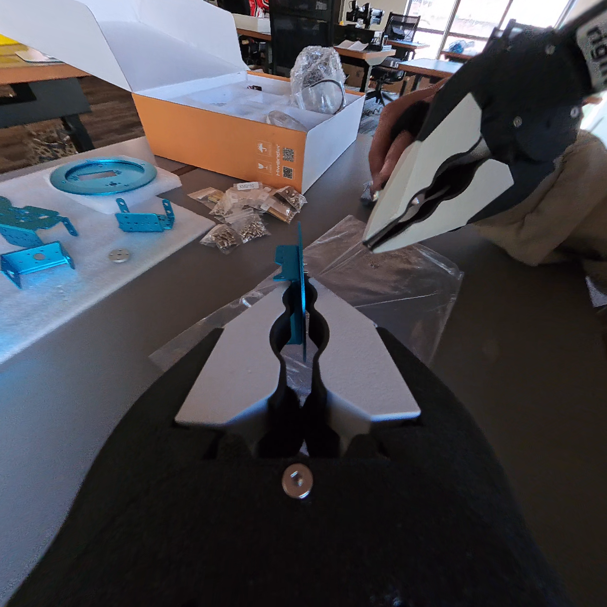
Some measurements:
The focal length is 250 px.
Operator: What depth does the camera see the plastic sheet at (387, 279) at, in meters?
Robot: 0.29
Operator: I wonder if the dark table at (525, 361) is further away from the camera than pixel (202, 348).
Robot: Yes
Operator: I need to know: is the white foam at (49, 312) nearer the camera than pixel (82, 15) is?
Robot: Yes
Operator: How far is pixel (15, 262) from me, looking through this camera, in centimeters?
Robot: 23
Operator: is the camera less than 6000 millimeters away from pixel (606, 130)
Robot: Yes
